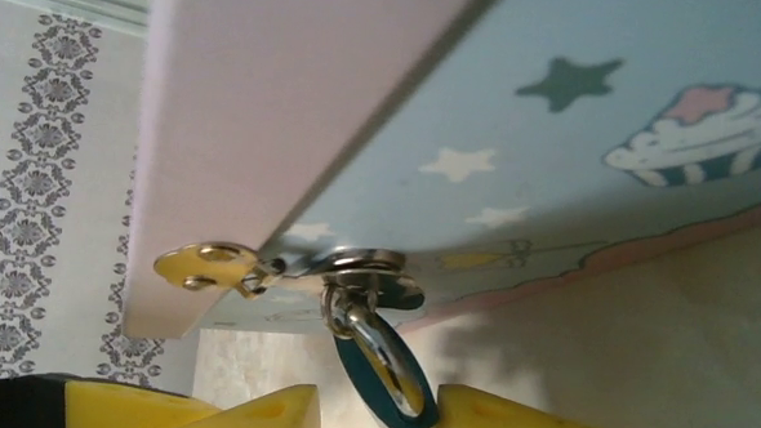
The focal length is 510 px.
> Would the part of the pale blue cartoon tin box at (584,71) be in the half of this photo touching the neighbouring image if the neighbour went on the left?
no
> To slide the pale blue cartoon tin box at (584,71) toward the centre of the photo, which side of it should I push, right or left?
right
